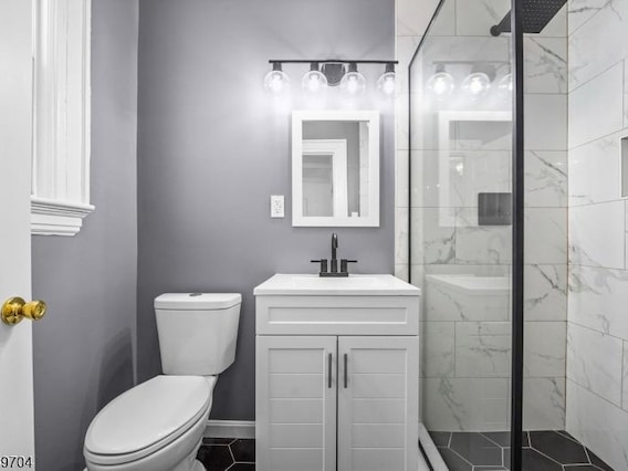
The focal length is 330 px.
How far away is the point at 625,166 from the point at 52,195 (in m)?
2.28

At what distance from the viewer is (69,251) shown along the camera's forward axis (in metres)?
1.34

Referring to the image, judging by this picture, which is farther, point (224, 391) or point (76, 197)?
point (224, 391)

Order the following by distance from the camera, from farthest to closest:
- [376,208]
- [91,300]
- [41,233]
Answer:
[376,208], [91,300], [41,233]

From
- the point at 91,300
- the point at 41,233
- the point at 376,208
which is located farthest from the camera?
the point at 376,208

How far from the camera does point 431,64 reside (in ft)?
4.84

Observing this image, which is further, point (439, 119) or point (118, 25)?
point (118, 25)

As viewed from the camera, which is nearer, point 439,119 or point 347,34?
point 439,119

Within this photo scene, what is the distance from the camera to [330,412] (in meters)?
1.32

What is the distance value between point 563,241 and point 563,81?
0.81m

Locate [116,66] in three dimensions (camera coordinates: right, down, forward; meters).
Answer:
(-0.97, -0.84, 1.66)

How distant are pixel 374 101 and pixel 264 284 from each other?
3.82 feet

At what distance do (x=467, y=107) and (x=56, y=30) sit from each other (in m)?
1.54

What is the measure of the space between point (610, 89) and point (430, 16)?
0.96 metres

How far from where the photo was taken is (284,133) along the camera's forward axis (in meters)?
1.82

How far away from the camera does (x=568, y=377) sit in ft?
5.19

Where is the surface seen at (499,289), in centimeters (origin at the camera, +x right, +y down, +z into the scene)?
(56, 16, 96)

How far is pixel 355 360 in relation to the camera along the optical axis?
133cm

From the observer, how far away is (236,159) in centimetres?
183

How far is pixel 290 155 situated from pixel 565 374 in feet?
5.97

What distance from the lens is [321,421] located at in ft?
4.35

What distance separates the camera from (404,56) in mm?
1790

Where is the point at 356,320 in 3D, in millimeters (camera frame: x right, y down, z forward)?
(178, 349, 1338)
